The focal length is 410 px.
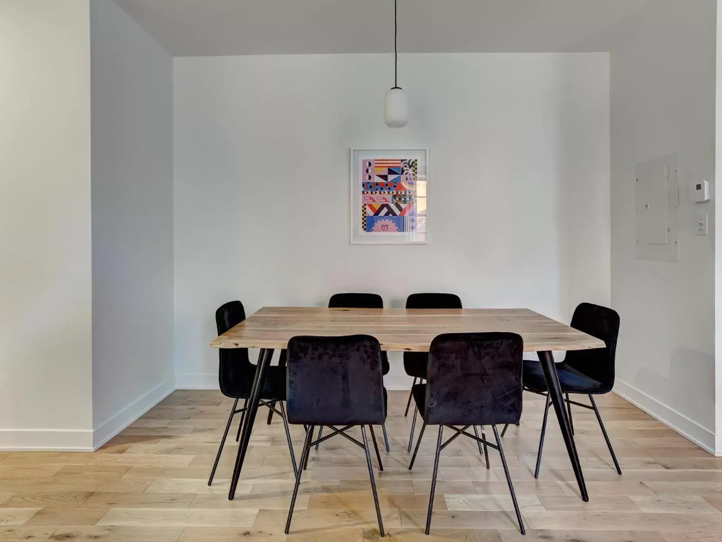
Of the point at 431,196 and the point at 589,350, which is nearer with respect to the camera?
the point at 589,350

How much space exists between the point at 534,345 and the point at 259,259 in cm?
247

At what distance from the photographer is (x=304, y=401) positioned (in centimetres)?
178

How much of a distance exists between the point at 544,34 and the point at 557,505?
3243 millimetres

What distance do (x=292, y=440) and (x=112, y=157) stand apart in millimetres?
2196

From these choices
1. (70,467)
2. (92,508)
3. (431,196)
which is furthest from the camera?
(431,196)

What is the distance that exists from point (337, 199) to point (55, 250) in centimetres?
203

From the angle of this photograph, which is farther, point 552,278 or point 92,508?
point 552,278

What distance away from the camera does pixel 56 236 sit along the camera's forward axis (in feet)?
8.26

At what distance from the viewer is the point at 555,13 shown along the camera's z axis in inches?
114

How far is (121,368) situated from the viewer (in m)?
2.85

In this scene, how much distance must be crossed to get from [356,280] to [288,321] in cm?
130

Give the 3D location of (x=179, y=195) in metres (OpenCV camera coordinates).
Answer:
(-1.59, -0.66, 3.62)

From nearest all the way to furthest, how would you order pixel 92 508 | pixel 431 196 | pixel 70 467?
pixel 92 508 → pixel 70 467 → pixel 431 196

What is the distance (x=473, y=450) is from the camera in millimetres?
2480

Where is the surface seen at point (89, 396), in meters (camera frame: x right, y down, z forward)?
(-1.66, 0.76, 2.53)

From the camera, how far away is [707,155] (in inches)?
96.2

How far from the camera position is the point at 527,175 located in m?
3.55

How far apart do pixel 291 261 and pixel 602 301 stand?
2740mm

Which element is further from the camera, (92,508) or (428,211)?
(428,211)

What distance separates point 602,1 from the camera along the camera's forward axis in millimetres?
2779

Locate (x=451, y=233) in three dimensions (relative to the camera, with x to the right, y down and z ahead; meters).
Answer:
(0.79, -0.32, 3.57)

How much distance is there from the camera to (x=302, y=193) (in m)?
3.59
